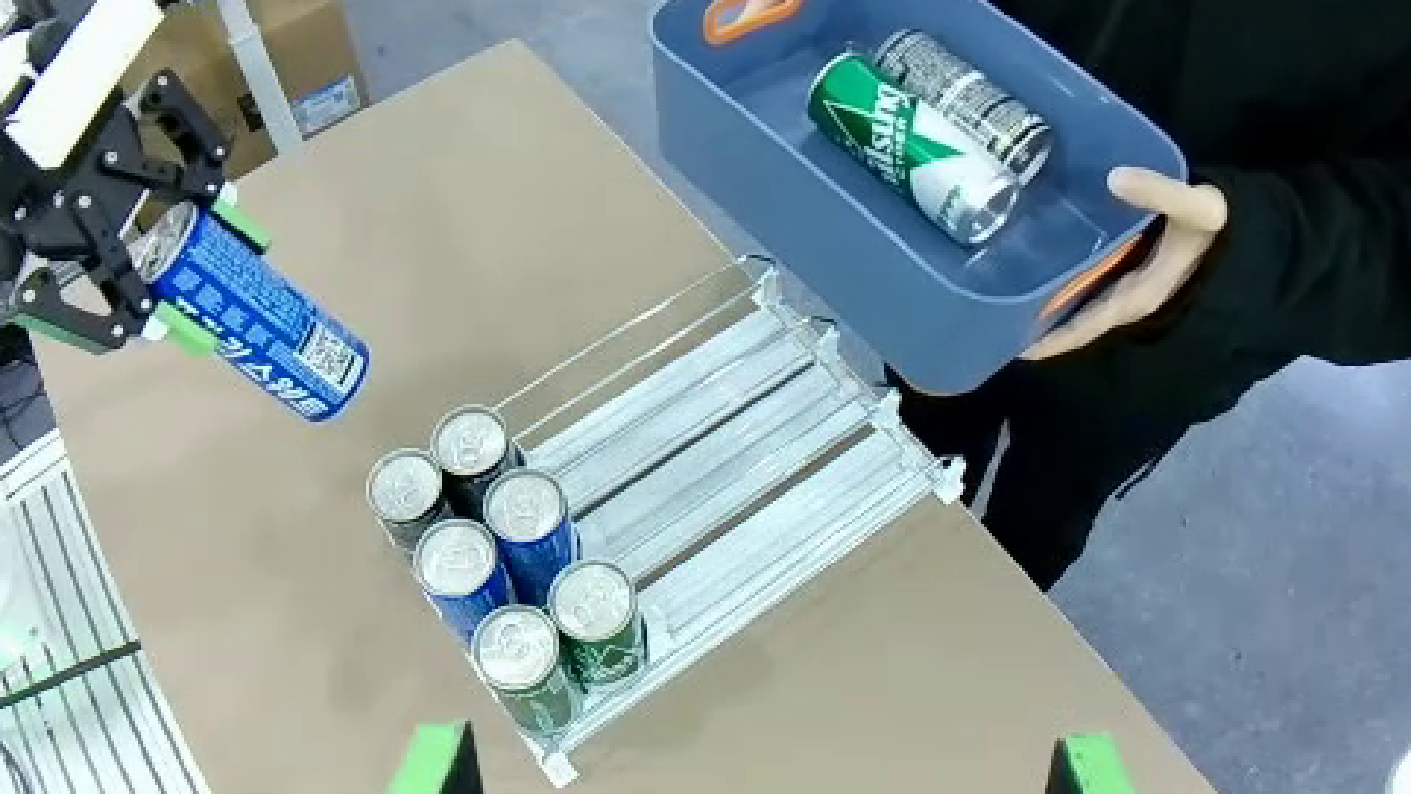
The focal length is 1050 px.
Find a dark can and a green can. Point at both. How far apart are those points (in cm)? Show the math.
Dark can: at (463, 575), depth ≈ 62.2 cm
Green can: at (885, 127), depth ≈ 57.7 cm
Offset in the image plane ≈ 36.0 cm
Depth offset = 62.2 − 57.7 = 4.5 cm
Total distance = √(offset in the image plane² + depth offset²) = √(36.0² + 4.5²) = 36.3 cm
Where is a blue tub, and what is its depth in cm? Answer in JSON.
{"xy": [938, 306], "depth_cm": 50.1}
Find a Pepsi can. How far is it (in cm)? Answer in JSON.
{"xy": [273, 332], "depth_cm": 47.9}
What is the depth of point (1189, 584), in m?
1.769
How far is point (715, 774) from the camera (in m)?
0.709
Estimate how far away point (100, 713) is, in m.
0.835
